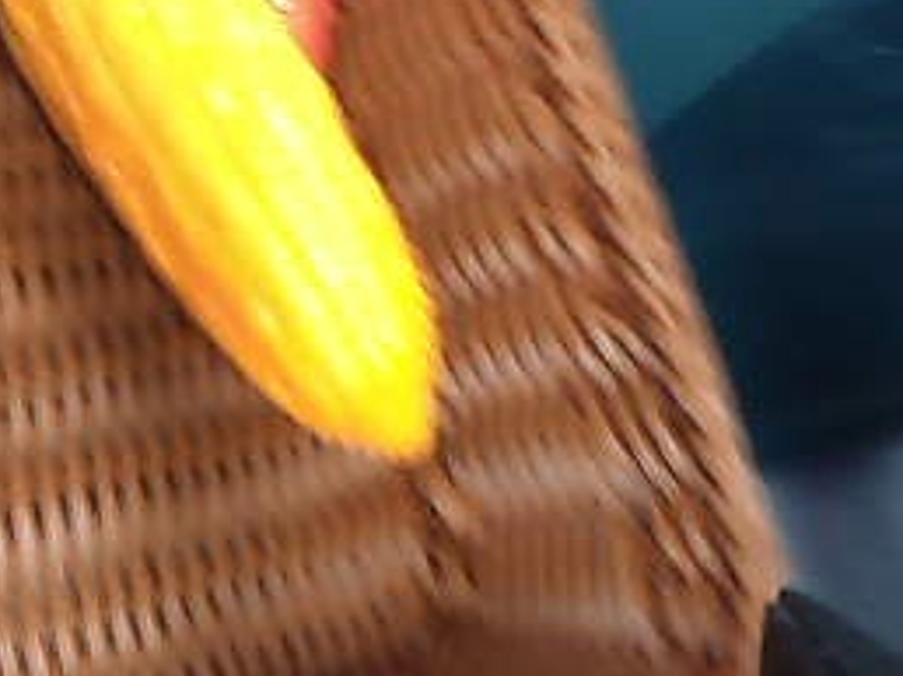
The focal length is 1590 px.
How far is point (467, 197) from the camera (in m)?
0.312
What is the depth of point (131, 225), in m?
0.289
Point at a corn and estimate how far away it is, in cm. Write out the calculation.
Location: (148, 40)
Endpoints: (101, 187), (308, 62)
Size in pixels = sqrt((308 - 101)^2 + (187 - 62)^2) = 242 px
True size: about 4.3 cm
Depth = focal length * true size / size in pixels = 1590 * 4.3 / 242 = 28.3 cm
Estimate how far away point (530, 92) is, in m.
0.304
